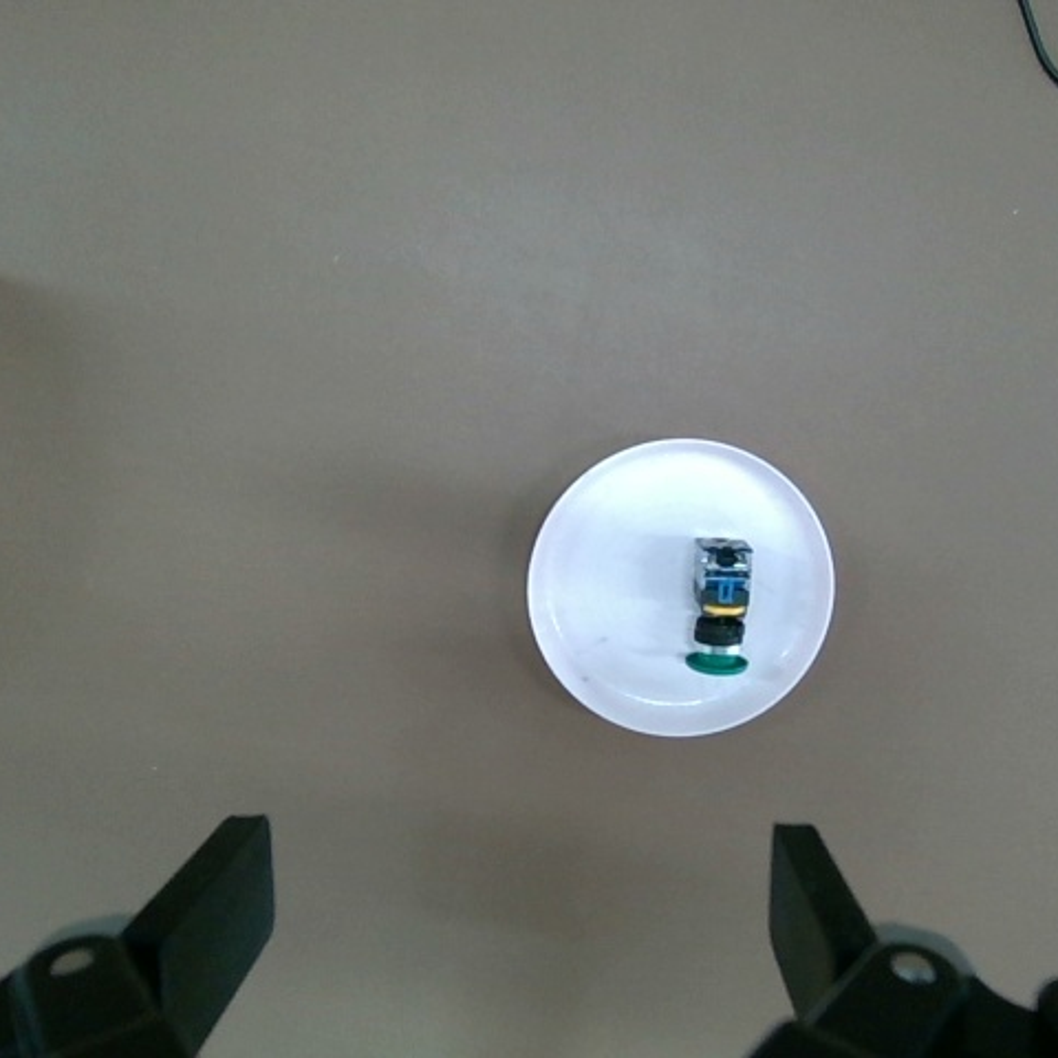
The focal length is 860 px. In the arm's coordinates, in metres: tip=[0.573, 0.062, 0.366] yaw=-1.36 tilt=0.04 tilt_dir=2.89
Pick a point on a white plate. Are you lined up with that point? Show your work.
White plate: pixel (611, 560)
Going straight down, the gripper lands at: (571, 542)
Offset right in the picture ≈ 0.025 m
Offset up in the picture ≈ -0.012 m
Picture right, in the arm's axes = (cos(yaw), sin(yaw)) = (cos(-1.36), sin(-1.36)) = (0.209, -0.978)
Picture up, in the arm's axes = (-sin(yaw), cos(yaw)) = (0.978, 0.209)
Move = offset right · picture right + offset up · picture up = 0.025 · (0.209, -0.978) + (-0.012) · (0.978, 0.209) = (-0.007, -0.027) m
Goal = tip + move = (0.573, 0.062) + (-0.007, -0.027) = (0.566, 0.035) m
Length of the move = √((-0.007)² + (-0.027)²) = 0.028 m
Lined up (within 0.02 m)? 0.028 ≥ 0.02, so no
